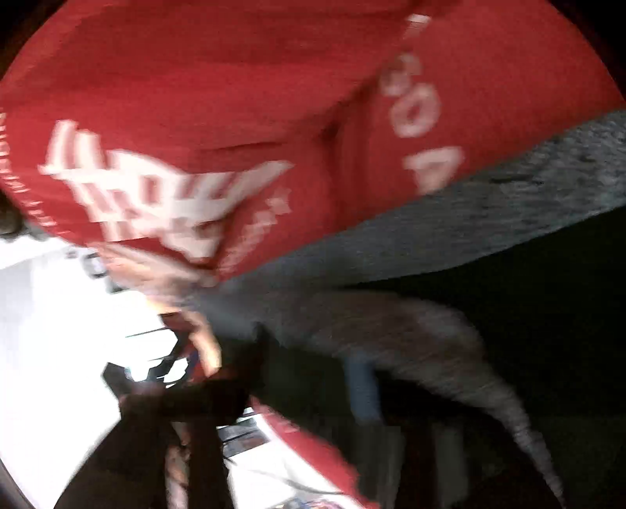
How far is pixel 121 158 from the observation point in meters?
0.17

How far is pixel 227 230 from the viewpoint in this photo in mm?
425

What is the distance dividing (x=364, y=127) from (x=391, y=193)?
6.0 centimetres

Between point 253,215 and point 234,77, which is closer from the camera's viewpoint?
point 234,77

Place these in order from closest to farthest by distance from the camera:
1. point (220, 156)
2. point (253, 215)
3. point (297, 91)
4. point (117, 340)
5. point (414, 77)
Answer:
1. point (414, 77)
2. point (297, 91)
3. point (220, 156)
4. point (253, 215)
5. point (117, 340)

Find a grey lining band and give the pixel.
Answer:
[450,231]

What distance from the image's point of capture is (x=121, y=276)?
45.8 centimetres

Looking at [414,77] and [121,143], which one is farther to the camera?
[121,143]

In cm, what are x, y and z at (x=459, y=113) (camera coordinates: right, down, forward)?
(7.9, -8.0, 8.8)

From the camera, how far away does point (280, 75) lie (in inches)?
5.02

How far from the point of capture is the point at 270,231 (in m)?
0.30

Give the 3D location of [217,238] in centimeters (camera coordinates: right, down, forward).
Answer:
(-16.8, -5.3, 43.0)

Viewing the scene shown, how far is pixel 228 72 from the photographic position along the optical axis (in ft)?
0.39

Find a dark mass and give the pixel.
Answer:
[528,333]

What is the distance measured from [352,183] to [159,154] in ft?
0.58

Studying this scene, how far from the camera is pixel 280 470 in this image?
6.812 ft

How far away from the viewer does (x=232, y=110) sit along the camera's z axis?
0.15 meters

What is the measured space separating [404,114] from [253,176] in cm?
17.5

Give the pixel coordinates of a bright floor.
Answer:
(59, 333)

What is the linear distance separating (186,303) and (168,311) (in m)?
0.23
